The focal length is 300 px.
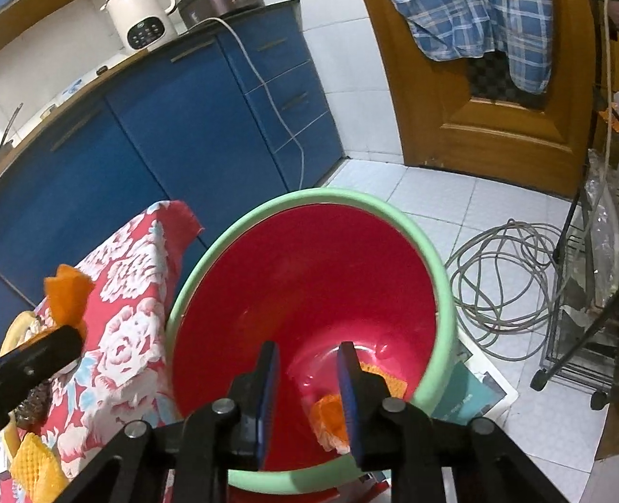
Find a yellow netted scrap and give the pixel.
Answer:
[388, 377]

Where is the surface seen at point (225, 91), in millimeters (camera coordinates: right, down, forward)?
(-252, -491, 778)

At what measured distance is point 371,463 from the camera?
0.201ft

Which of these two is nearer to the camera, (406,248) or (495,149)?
(406,248)

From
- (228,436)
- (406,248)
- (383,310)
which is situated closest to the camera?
(228,436)

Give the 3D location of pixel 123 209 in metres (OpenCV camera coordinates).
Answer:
(-0.473, -0.117, 0.640)

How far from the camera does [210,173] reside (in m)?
0.825

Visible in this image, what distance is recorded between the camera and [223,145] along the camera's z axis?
832 mm

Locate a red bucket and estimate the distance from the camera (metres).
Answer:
[441,274], 0.179 metres

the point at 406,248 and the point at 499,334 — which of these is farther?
the point at 499,334

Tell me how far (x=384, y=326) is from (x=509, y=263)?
0.591m

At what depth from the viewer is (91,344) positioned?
0.772 feet

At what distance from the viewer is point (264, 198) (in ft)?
3.348

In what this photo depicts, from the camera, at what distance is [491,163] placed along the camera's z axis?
2.977 feet

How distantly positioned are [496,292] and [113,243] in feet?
2.869

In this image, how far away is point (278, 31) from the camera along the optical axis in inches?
33.24

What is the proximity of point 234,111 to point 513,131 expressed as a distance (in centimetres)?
92.0

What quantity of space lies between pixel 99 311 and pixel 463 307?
77.7 centimetres

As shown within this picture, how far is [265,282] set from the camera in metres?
0.333
